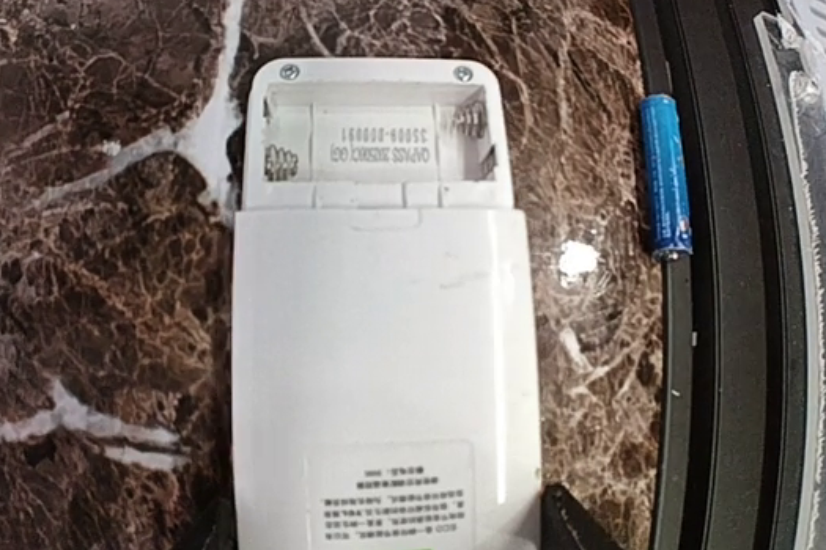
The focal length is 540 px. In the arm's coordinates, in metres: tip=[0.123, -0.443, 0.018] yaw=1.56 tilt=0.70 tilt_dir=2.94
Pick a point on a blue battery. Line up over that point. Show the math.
Blue battery: pixel (661, 123)
Where the gripper would land: (393, 517)
Error right in the picture ≈ 0.072 m
Error up in the picture ≈ 0.088 m
Picture right, in the arm's axes = (cos(yaw), sin(yaw)) = (cos(1.56), sin(1.56)) = (0.011, 1.000)
Picture up, in the arm's axes = (-sin(yaw), cos(yaw)) = (-1.000, 0.011)
Move = error right * picture right + error up * picture up = 0.072 * (0.011, 1.000) + 0.088 * (-1.000, 0.011) = (-0.087, 0.073) m
Goal = tip + move = (0.123, -0.443) + (-0.087, 0.073) = (0.036, -0.370) m
Length of the move = sqrt((-0.087)^2 + 0.073^2) = 0.114 m
Lined up to begin with (within 0.02 m)? 0.114 >= 0.02, so no
